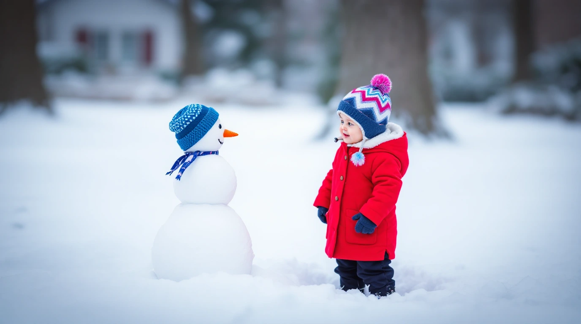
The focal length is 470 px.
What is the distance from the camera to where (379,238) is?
2.58m

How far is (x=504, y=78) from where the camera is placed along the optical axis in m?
21.0

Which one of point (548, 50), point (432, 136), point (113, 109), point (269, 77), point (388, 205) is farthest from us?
point (269, 77)

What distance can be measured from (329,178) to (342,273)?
588 mm

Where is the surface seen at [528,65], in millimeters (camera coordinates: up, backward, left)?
(3230, -15719, -7970)

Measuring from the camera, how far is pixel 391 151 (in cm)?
255

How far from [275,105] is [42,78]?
343 inches

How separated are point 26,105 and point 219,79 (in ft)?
28.5

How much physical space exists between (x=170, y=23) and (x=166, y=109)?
30.7 ft

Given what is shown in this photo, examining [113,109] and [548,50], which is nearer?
[113,109]

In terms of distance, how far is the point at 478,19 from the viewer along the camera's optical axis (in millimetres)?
28625

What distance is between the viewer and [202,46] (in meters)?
25.4

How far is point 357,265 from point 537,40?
1080 inches

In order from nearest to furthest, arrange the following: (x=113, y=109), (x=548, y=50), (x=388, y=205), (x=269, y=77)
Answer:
(x=388, y=205) → (x=113, y=109) → (x=548, y=50) → (x=269, y=77)

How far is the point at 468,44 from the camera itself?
30234mm

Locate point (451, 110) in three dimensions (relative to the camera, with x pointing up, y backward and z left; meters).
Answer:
(1.86, -17.06, -5.85)

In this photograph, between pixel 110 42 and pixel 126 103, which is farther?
pixel 110 42

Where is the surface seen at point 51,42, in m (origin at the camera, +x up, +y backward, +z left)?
(5.59, -21.86, 11.12)

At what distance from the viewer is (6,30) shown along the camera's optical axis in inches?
375

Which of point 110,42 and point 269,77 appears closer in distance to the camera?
point 110,42

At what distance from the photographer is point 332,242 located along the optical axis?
263 centimetres

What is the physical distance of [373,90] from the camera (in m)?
2.58

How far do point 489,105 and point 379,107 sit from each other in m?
15.7
